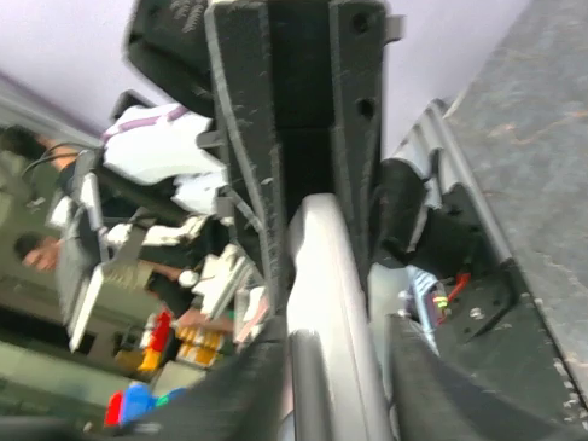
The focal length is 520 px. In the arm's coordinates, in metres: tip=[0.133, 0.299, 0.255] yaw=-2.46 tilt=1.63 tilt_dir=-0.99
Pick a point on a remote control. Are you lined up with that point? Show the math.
Remote control: pixel (322, 247)
Where the gripper would land if it went straight down: (337, 326)
Gap right in the image ≈ 0.003 m
Gap up in the image ≈ 0.027 m
Image right, in the arm's axes = (cos(yaw), sin(yaw)) = (cos(-2.46), sin(-2.46)) = (-0.777, -0.630)
Image up, in the arm's axes = (-sin(yaw), cos(yaw)) = (0.630, -0.777)
Move = gap right * image right + gap up * image up = 0.003 * (-0.777, -0.630) + 0.027 * (0.630, -0.777) = (0.015, -0.023) m
New position = tip + move = (0.133, 0.299) + (0.015, -0.023) = (0.148, 0.276) m
Distance to move = sqrt(0.015^2 + (-0.023)^2) = 0.027 m
Lined up (within 0.02 m)? 0.027 >= 0.02, so no
